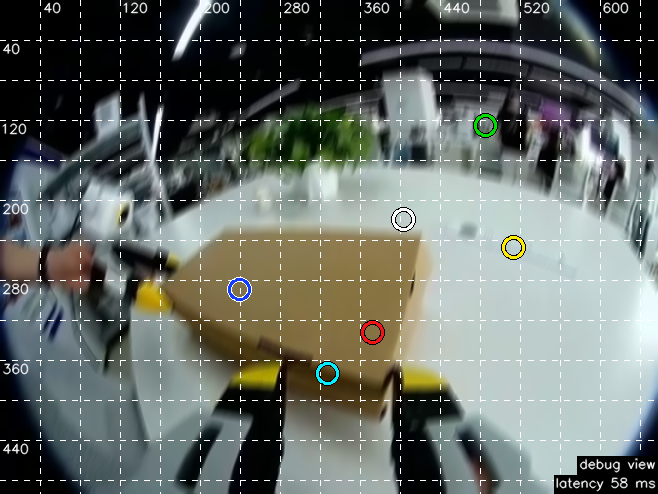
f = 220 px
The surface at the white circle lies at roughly 45 centimetres from the camera.
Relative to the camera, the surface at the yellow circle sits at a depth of 30 centimetres.
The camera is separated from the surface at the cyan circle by 10 centimetres.
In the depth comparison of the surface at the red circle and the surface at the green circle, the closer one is the surface at the red circle.
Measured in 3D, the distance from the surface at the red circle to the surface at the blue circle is 12 centimetres.
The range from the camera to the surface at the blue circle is 17 centimetres.
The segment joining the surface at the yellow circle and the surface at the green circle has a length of 645 centimetres.
